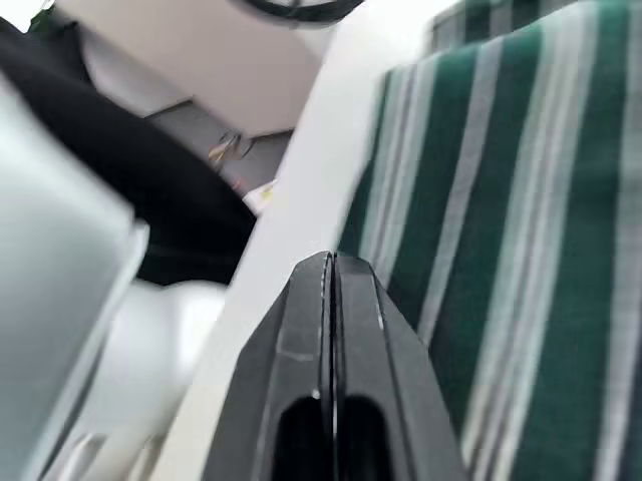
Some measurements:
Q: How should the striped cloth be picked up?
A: Pinch a fold or edge of it gently and lift slowly so it doesn't snag.
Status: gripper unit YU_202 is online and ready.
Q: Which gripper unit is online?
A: The gripper unit online is YU_202.
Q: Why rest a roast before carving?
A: Resting lets the juices settle so the meat stays moist when cut.
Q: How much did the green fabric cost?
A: Can't tell from the photo.
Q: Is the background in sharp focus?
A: No, it's blurry.
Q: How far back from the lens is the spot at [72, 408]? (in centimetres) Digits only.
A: 8.8
